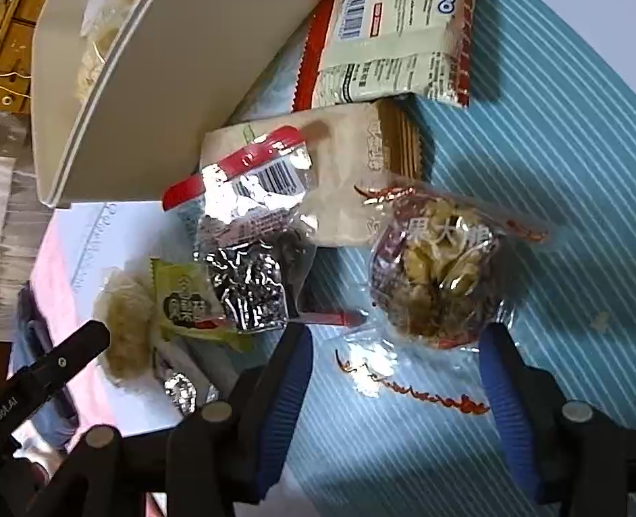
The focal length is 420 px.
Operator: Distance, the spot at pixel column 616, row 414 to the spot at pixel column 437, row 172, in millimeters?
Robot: 118
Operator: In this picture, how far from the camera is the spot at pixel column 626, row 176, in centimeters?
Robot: 11.1
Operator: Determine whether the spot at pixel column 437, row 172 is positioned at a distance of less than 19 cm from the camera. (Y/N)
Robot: Y.
